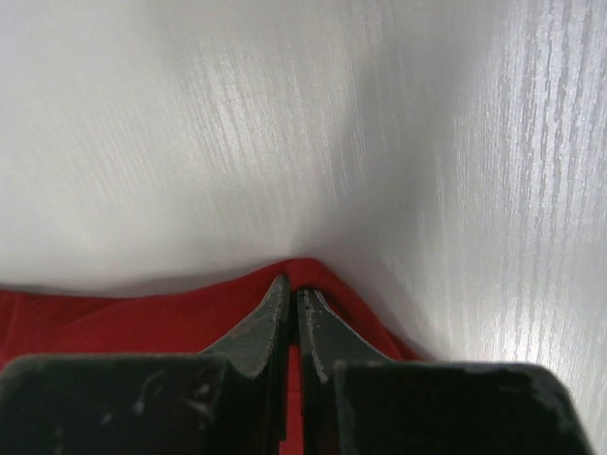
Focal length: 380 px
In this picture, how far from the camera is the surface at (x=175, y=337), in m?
0.168 m
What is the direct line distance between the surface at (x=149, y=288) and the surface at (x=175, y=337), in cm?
3.2 cm
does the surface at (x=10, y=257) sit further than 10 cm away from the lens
yes
